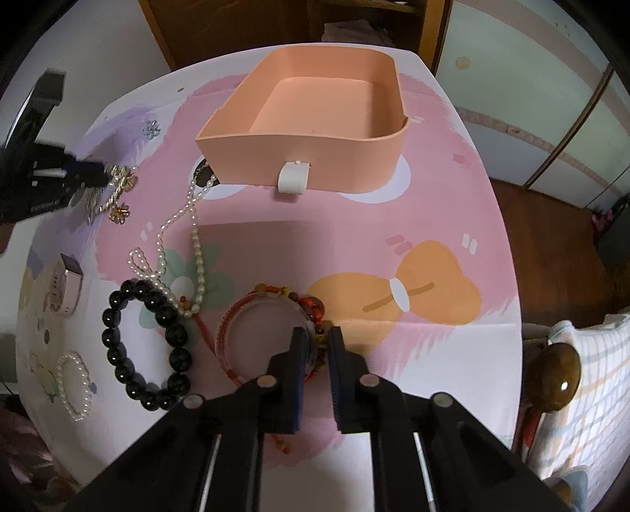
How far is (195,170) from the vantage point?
0.18 metres

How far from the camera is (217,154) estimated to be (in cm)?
13.4

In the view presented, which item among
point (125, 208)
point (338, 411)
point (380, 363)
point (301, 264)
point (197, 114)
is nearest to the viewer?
point (338, 411)

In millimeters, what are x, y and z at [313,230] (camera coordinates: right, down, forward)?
(-1, -25, 150)

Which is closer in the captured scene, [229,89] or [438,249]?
[438,249]

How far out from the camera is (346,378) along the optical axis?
7.8 centimetres

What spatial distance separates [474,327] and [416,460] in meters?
0.11

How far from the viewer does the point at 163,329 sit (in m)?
0.14

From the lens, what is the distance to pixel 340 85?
20.2cm

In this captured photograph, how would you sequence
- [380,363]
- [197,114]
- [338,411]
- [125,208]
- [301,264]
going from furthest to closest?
[197,114] > [125,208] > [301,264] > [380,363] > [338,411]

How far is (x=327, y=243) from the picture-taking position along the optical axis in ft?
0.48

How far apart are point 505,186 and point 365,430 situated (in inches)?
55.62

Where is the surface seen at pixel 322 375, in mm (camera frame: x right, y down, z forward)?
(4, 57, 124)

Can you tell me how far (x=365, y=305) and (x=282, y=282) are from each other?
0.05 m

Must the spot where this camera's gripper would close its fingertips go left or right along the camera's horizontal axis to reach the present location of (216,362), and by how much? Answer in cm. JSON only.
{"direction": "left", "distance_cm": 6.0}

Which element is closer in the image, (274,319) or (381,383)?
(381,383)

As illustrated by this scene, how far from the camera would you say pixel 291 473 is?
10.5 centimetres

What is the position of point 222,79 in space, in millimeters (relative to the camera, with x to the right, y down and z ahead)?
(-127, -262, 234)

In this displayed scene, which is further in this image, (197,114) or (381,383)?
(197,114)

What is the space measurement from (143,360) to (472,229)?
251 mm

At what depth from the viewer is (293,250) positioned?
0.15 m

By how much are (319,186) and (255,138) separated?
5.4 centimetres

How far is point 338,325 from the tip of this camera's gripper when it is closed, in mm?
14

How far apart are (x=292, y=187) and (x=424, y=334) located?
113 millimetres

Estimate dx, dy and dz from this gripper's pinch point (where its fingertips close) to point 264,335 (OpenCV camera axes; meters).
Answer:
(-0.030, 0.000, 0.003)

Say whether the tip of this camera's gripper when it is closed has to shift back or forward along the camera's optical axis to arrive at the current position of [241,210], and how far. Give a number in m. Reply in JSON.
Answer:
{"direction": "forward", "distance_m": 0.030}

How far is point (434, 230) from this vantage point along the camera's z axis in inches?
5.75
